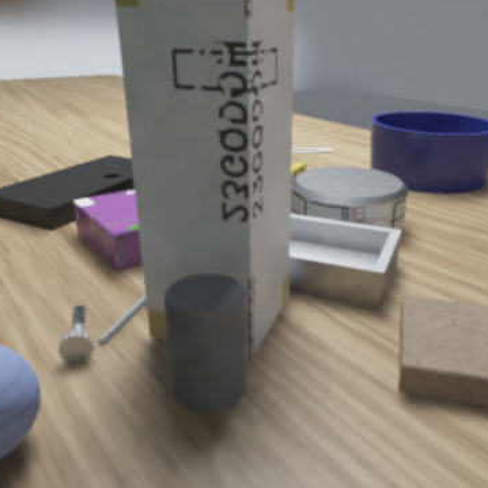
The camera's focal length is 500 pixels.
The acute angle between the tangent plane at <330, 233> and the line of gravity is 0°.
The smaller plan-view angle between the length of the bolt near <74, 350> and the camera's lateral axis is 76°.
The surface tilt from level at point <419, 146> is 87°.
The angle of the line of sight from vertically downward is 66°.
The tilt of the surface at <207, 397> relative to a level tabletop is 90°.
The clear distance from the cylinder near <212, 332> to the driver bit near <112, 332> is 4.4 cm.
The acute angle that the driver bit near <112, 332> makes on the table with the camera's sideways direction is 71°.
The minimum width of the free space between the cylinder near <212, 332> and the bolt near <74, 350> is 4.1 cm.
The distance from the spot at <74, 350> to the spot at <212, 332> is 7.8 cm.
